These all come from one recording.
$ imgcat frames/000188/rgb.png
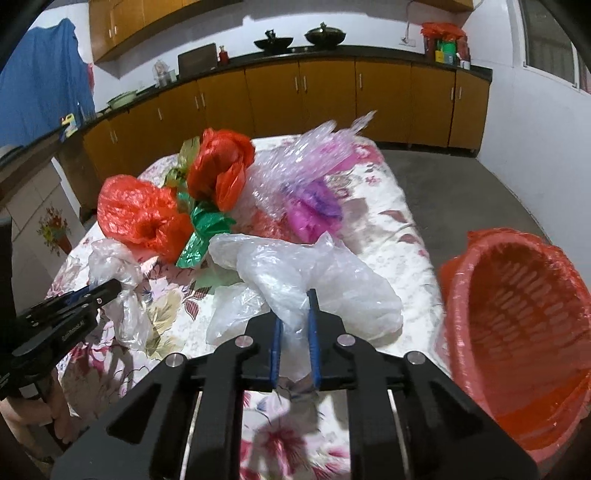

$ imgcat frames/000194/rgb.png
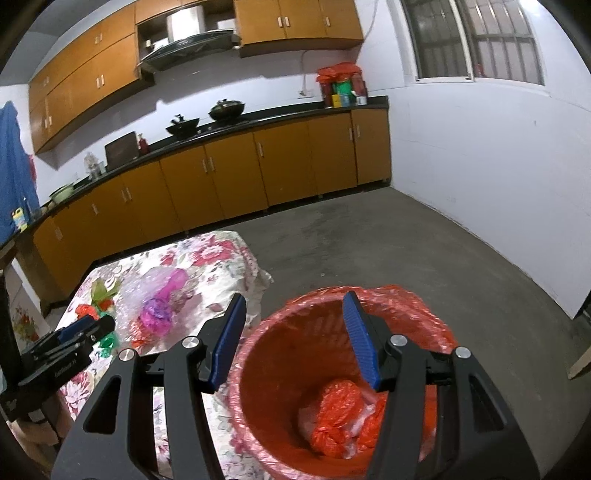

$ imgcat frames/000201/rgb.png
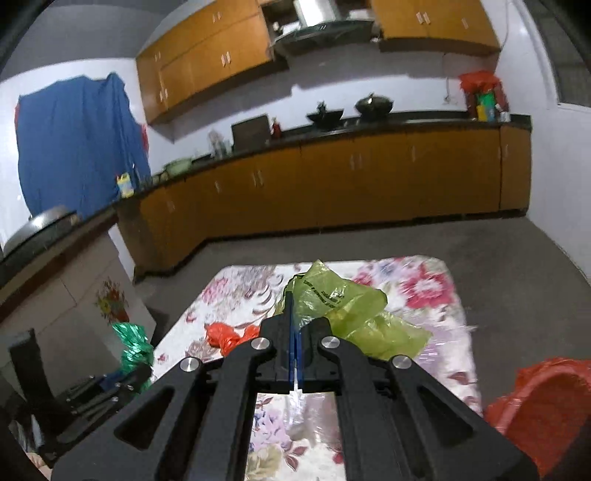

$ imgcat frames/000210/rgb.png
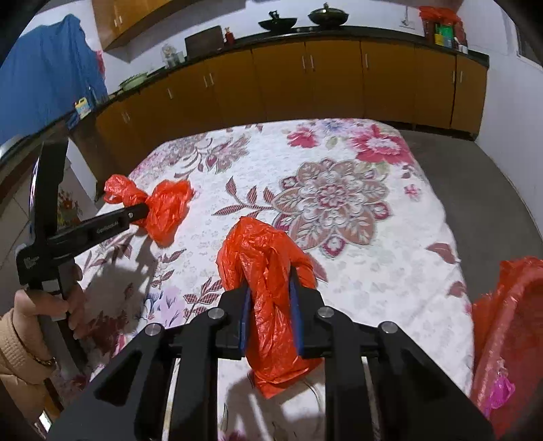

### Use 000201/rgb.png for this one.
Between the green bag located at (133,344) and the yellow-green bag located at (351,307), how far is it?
0.235 meters

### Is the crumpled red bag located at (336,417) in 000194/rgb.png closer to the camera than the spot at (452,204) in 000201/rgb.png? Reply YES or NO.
YES

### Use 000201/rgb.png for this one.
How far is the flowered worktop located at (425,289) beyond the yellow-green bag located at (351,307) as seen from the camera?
0.246 meters

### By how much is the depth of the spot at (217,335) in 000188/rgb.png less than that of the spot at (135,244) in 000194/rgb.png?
1.547 meters

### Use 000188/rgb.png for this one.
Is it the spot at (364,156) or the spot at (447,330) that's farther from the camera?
the spot at (364,156)

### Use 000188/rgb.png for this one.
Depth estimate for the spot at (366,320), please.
0.116 meters

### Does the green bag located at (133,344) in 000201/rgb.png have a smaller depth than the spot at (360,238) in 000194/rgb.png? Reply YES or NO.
YES

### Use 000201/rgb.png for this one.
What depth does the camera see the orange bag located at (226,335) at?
0.337 meters

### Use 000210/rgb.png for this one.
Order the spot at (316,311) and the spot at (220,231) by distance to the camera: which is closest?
the spot at (316,311)

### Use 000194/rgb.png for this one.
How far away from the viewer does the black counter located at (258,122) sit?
1.492 meters

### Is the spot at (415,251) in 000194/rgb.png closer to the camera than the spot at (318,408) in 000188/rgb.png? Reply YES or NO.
NO

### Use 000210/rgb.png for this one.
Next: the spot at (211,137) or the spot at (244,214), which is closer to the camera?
the spot at (244,214)

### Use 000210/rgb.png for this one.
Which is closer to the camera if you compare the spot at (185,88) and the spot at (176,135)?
the spot at (185,88)

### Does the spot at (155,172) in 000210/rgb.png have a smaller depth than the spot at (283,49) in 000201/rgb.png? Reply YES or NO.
YES

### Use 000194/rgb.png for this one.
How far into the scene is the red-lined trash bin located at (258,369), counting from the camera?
0.266 meters

